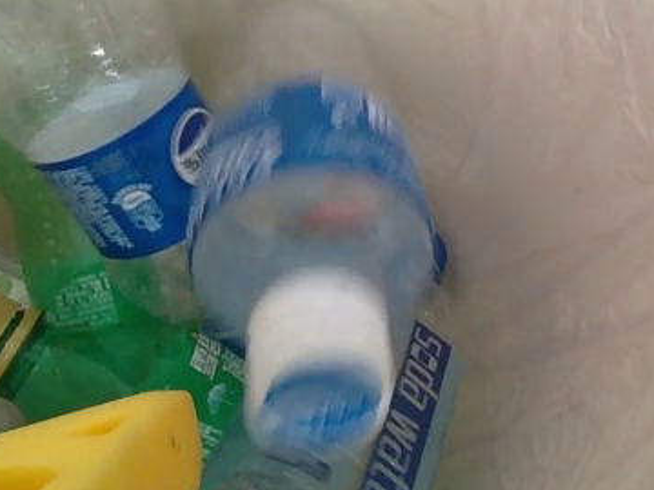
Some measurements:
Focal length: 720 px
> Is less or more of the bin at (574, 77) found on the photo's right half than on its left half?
more
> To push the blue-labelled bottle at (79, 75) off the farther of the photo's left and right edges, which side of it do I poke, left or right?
left
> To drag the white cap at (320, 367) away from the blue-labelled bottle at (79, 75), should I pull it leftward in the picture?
no
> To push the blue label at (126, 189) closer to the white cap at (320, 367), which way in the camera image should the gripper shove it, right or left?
right
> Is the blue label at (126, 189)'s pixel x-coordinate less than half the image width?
yes
